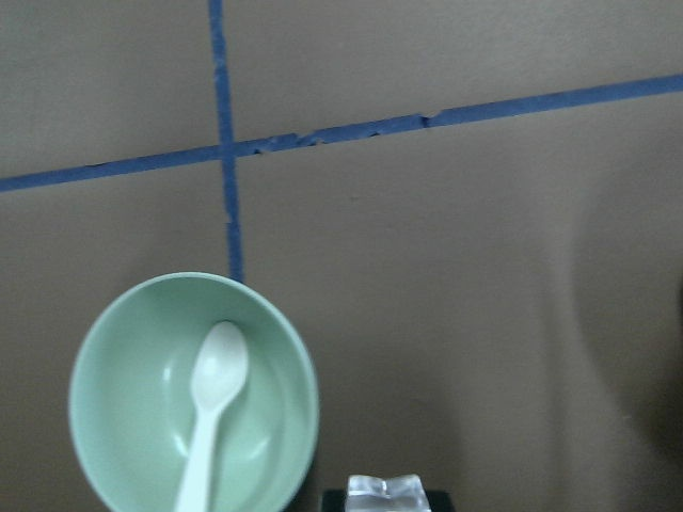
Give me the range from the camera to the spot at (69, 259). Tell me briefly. It's 0.335 m away.
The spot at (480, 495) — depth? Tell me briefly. Roughly 0.271 m.
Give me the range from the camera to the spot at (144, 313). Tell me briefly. Close to 0.275 m.
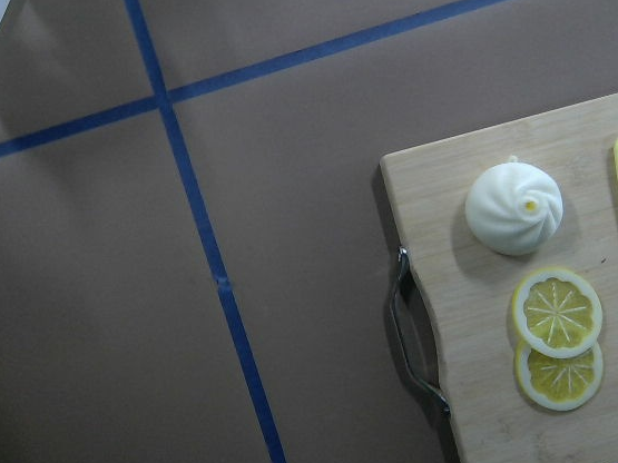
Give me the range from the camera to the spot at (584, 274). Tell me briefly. It's 0.341 m away.
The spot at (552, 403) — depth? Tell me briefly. Roughly 0.334 m.
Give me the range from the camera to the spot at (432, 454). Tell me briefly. Close to 0.352 m.
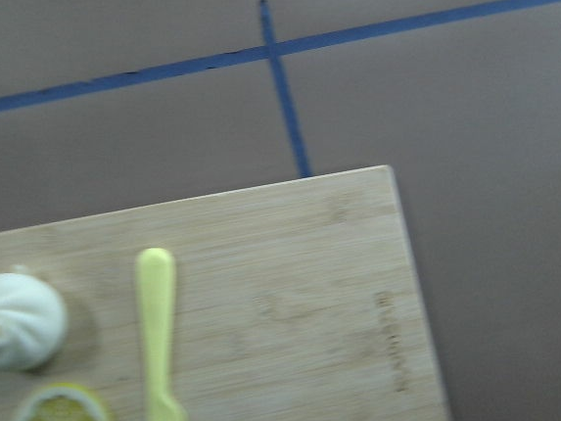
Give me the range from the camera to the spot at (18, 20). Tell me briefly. It's 0.322 m away.
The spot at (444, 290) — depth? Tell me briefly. Roughly 0.329 m.
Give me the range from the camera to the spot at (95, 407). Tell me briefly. Close to 0.281 m.
